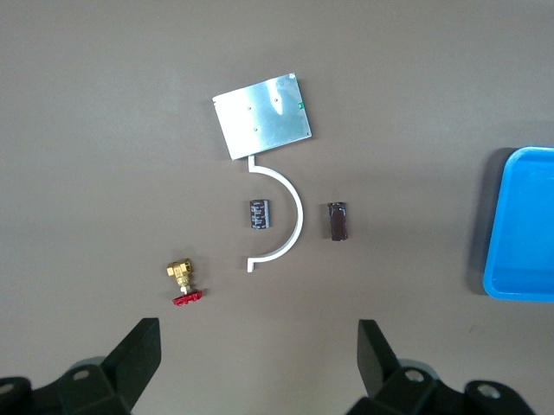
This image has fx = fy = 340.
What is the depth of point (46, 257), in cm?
59.9
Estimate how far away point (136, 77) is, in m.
0.54
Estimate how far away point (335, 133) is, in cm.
55.6
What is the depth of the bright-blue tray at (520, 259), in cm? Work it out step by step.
Real size ~ 25.9 cm
Opposite edges: (518, 150), (518, 299)
Size in pixels = 299 - 150 = 149 px
Distance = focal length * real size / size in pixels = 340 * 25.9 / 149 = 59.1 cm
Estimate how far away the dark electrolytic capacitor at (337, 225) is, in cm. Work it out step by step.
Real size ~ 6.4 cm
Opposite edges: (336, 203), (339, 240)
Size in pixels = sqrt((339 - 336)**2 + (240 - 203)**2) = 37 px
Distance = focal length * real size / size in pixels = 340 * 6.4 / 37 = 58.8 cm
